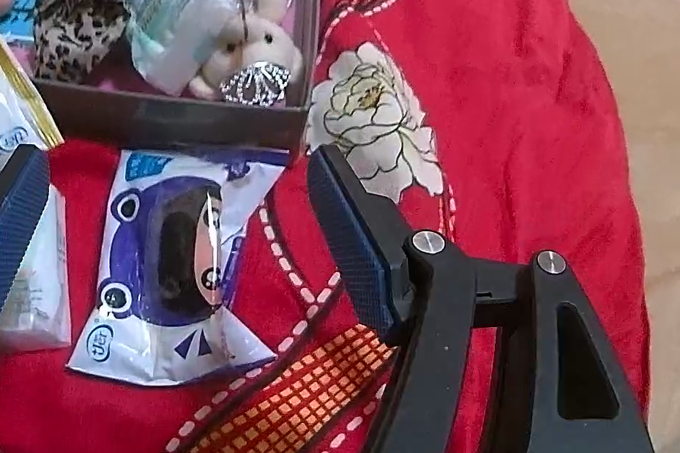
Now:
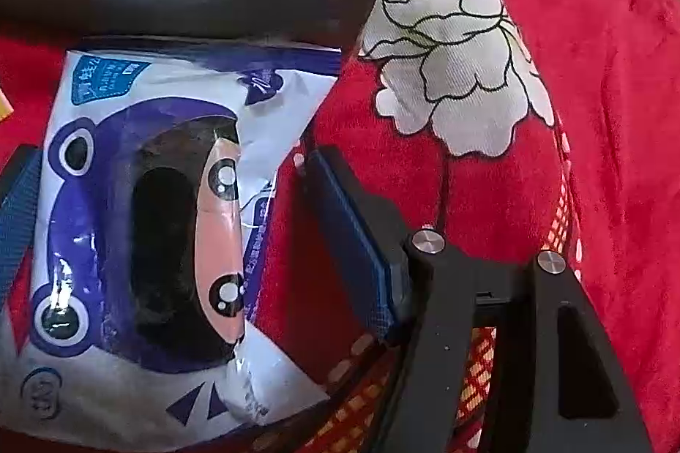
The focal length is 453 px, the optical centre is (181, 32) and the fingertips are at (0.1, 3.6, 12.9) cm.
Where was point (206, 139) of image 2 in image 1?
[203, 196]
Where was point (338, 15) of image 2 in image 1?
[286, 130]
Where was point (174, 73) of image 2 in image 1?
[187, 163]
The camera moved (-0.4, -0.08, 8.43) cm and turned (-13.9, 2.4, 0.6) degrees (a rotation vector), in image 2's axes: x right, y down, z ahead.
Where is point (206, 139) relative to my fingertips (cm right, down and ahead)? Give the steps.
Match in image 1: (203, 196)
Lens distortion: too large to triangulate
Depth ~ 9.3 cm
Right of the camera = (x - centre x) * depth / focal length = (206 - 181) * 9.3 / 453 = 0.5 cm
Down from the camera = (y - centre y) * depth / focal length = (139 - 32) * 9.3 / 453 = 2.2 cm
From the fingertips = (right, down, depth) - fingertips = (0.5, 2.2, 9.3) - (0.1, 3.6, 12.9) = (0.4, -1.4, -3.6) cm
Between the fingers? no
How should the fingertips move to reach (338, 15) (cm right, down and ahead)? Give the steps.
Match in image 1: (286, 130)
Lens distortion: small
Without the rotation = (286, 130) rotated by (13.9, -2.4, -0.6) degrees = (264, 17)
Shift in x = 264 - 338 = -74 px
Pixels from centre = 264 - 181 = 83 px
Depth = (focal length * move right - pixels from centre * move ahead) / shift = (453 * (-0.4) - 83 * 8.43) / (-74) = (-181.2 - 699.69) / (-74) = -880.89 / (-74) = 11.9 cm
Right of the camera ~ 4.3 cm
Down from the camera ~ -0.5 cm
From the fingertips = (right, down, depth) - fingertips = (4.3, -0.5, 11.9) - (0.1, 3.6, 12.9) = (4.2, -4.1, -1.0) cm
Between the fingers? no
